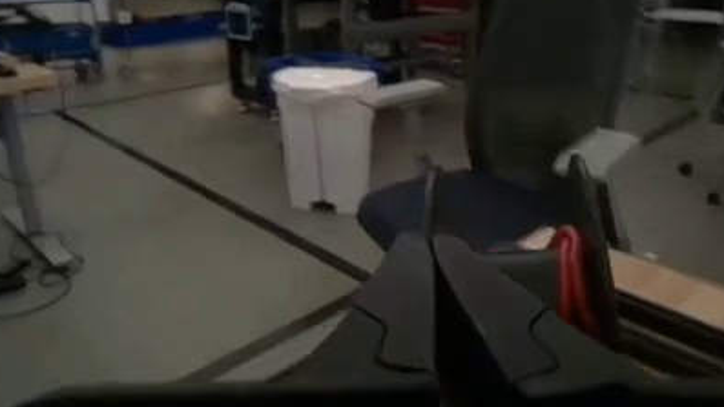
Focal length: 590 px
Would you say the spot at (527, 62) sits under 70cm away from the camera?
No

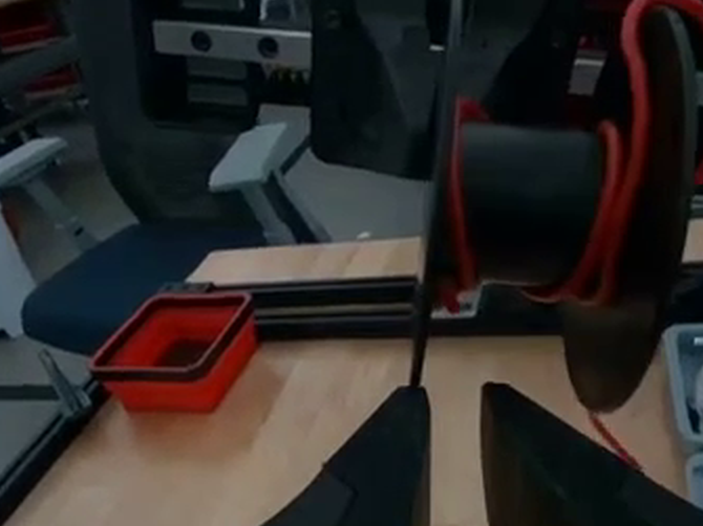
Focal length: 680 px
Would you say the spot at (189, 338) sits under 50cm away from the camera?
No

